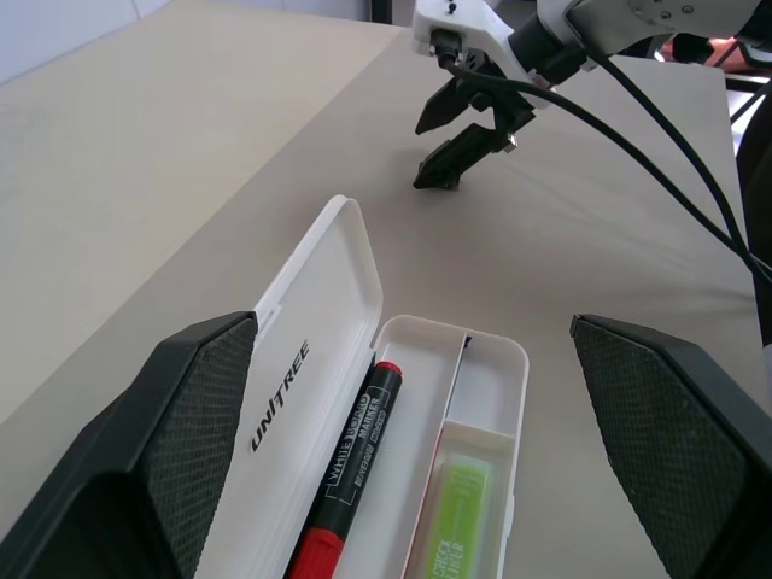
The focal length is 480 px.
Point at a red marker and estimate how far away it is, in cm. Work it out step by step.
Position in the image: (349, 469)
Edge pixels: (329, 467), (366, 480)
Apparent span = sqrt((366 - 329)^2 + (480 - 467)^2) = 39 px
Physical span: about 1.8 cm
Distance from the camera = focal length * physical span / apparent span = 480 * 1.8 / 39 = 22.2 cm
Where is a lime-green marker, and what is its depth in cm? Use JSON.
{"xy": [457, 525], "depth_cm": 19.9}
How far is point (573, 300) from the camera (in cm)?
28.2
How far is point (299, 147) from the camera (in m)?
0.402
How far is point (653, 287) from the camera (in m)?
0.288
